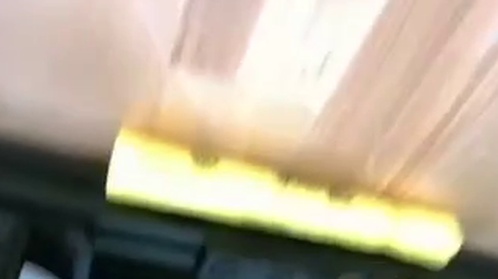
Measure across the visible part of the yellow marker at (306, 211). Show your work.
Real span: about 11.7 cm
Opposite edges: (111, 163), (457, 249)
Span in pixels = sqrt((457 - 111)^2 + (249 - 163)^2) = 357 px
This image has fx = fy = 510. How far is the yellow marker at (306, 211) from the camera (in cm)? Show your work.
Depth = focal length * real span / span in pixels = 510 * 11.7 / 357 = 16.7 cm
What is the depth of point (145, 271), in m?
0.184
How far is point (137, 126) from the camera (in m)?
0.149
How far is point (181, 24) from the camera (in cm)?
12.3
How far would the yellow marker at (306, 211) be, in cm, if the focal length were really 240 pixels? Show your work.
Depth = focal length * real span / span in pixels = 240 * 11.7 / 357 = 7.9 cm
